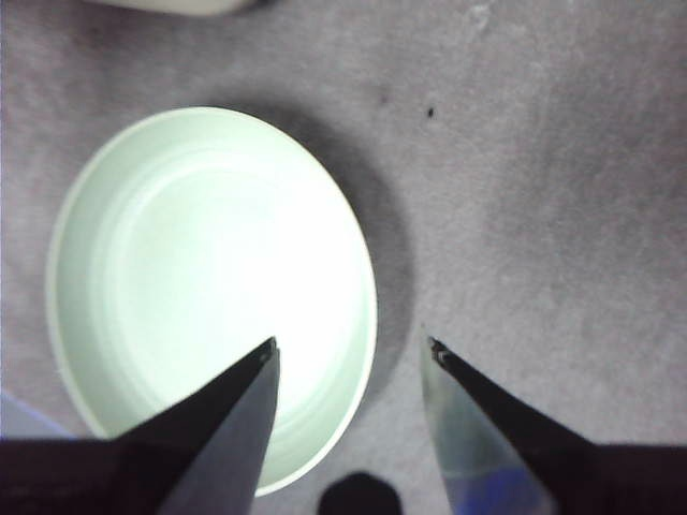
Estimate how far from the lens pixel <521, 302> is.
22.3 centimeters.
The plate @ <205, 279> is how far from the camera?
27.6 centimeters.
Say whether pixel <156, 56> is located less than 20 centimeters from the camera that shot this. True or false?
False.
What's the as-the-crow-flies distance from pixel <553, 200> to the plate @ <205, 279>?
18.7 centimeters.
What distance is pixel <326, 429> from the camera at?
23.4 centimeters.
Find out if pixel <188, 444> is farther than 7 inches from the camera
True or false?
False.
